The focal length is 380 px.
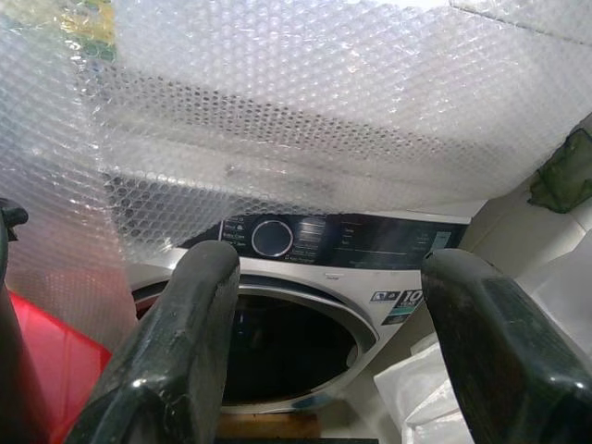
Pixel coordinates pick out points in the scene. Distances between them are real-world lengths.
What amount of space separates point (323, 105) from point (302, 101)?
0.018 meters

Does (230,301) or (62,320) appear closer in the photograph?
(230,301)

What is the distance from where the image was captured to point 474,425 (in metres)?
0.072

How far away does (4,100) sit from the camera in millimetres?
275

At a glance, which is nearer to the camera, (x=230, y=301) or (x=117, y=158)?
(x=230, y=301)

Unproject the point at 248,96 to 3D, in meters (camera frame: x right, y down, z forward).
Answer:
(-0.041, -0.103, 0.307)

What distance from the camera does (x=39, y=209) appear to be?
1.038 ft

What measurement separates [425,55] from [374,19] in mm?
53

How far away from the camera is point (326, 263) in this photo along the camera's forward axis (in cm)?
50.5

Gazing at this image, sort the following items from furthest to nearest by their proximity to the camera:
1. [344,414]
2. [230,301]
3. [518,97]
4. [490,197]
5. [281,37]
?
[344,414], [490,197], [518,97], [281,37], [230,301]

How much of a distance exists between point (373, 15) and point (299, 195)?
0.194m

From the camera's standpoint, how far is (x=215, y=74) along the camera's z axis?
0.964ft

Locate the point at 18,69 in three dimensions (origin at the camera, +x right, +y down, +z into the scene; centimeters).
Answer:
(-20.0, -10.9, 26.5)

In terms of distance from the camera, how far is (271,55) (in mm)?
283

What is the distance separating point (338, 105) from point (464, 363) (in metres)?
0.271

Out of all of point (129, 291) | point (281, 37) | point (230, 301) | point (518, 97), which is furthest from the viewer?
point (129, 291)

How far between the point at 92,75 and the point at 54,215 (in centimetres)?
12.7

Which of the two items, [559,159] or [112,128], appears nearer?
[112,128]

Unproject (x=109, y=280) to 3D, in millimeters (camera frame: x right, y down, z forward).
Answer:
(-192, 60, 378)

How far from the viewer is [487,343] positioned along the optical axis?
2.67 inches

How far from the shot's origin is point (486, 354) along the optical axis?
68mm

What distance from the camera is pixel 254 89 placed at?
11.91 inches

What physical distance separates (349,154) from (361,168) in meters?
0.023
